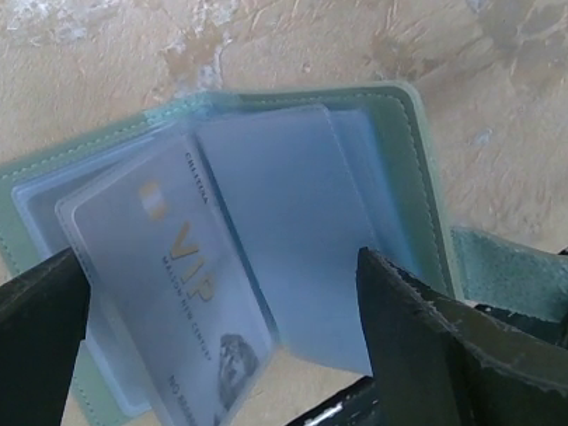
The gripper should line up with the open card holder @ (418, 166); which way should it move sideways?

right

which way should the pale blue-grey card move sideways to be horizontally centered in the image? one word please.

right

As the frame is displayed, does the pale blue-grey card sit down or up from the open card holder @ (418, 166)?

down

